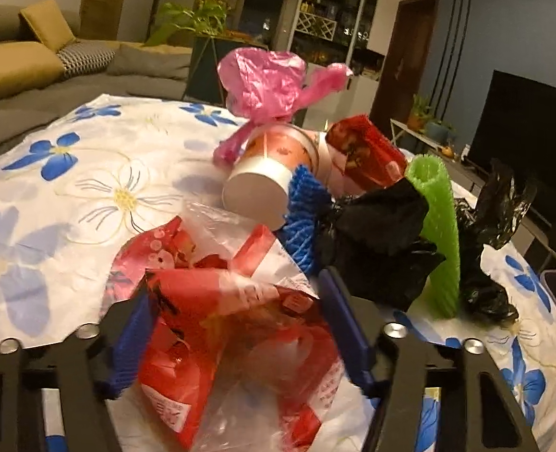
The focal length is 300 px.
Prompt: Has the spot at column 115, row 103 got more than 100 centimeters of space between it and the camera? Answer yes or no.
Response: no

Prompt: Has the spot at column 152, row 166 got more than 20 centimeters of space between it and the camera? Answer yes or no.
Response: yes

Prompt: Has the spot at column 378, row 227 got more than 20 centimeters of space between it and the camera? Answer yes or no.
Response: no

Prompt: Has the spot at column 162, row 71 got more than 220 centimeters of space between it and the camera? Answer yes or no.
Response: no

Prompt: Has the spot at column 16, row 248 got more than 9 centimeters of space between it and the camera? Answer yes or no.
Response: yes

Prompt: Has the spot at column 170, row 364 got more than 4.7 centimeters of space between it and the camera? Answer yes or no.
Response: yes

